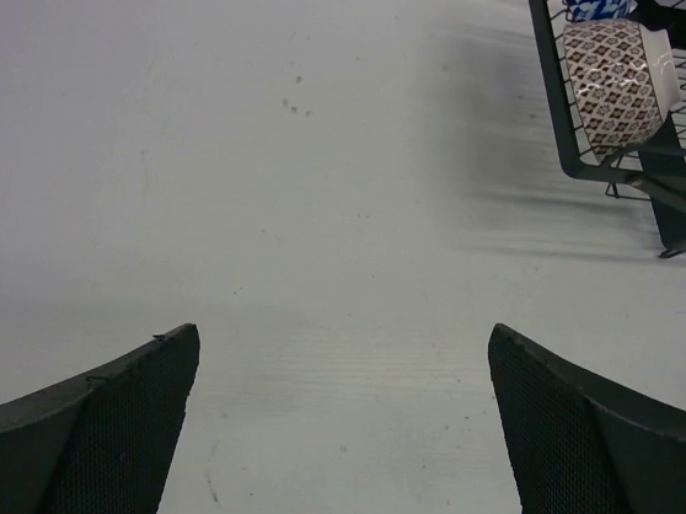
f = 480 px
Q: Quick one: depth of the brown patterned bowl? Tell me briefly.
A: 13.0 in from the camera.
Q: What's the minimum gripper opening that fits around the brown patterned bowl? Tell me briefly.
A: About 2.9 in, judging by the image.
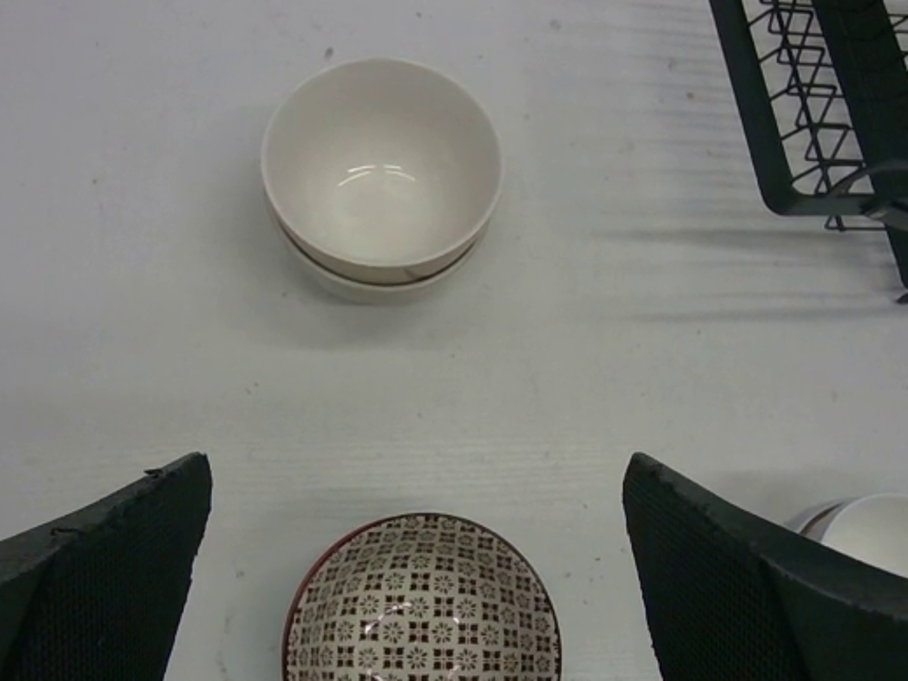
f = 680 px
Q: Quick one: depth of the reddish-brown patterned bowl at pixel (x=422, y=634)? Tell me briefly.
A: 13.0 in from the camera.
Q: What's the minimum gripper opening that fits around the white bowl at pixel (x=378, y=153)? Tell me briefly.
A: About 4.6 in, judging by the image.
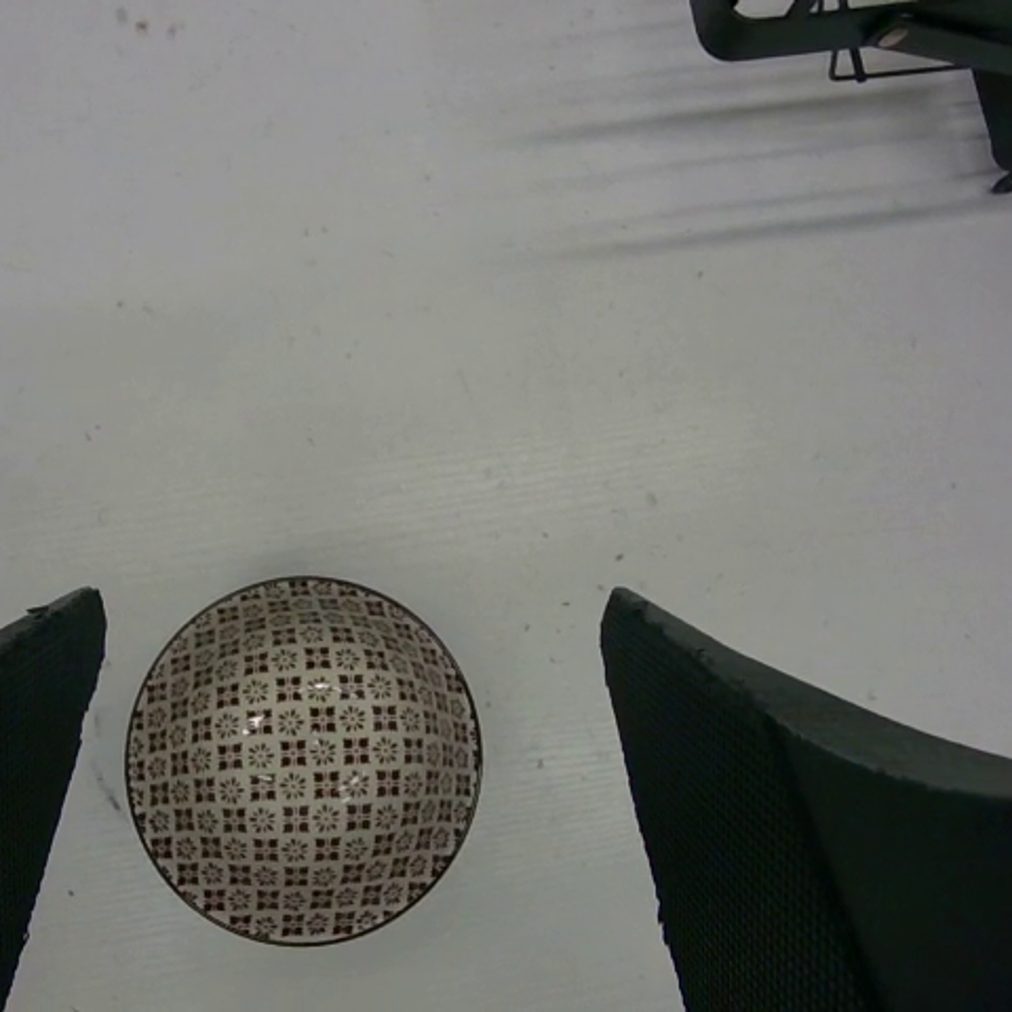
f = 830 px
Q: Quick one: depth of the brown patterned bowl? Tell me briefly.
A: 10.2 in from the camera.
